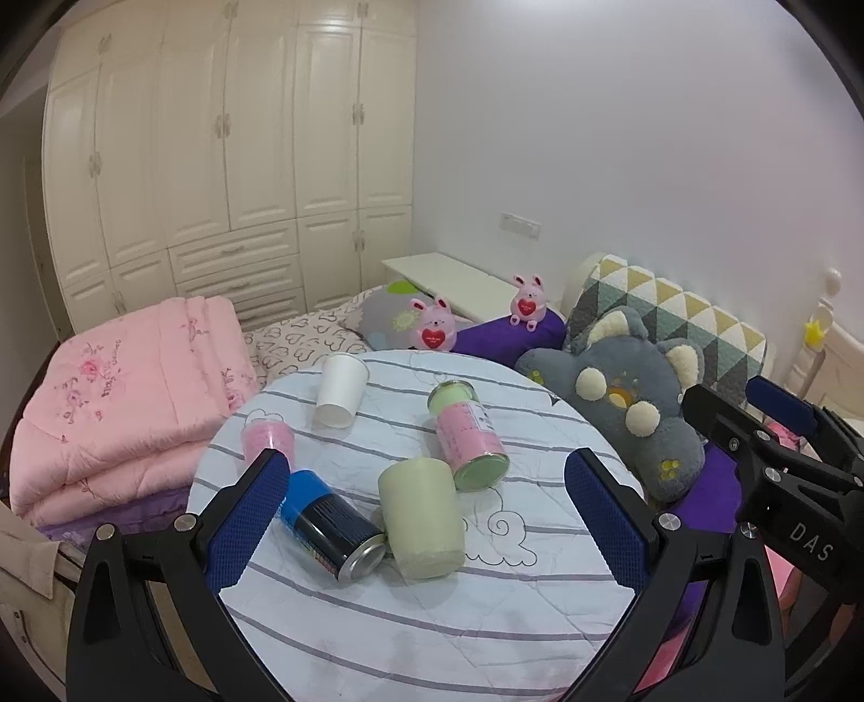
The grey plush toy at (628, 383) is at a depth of 30 inches.
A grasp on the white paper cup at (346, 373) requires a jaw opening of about 2 inches.
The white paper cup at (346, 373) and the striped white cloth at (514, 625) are 14 inches apart.
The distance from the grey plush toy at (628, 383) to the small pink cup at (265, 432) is 33 inches.
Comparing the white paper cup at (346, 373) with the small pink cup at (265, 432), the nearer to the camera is the small pink cup.
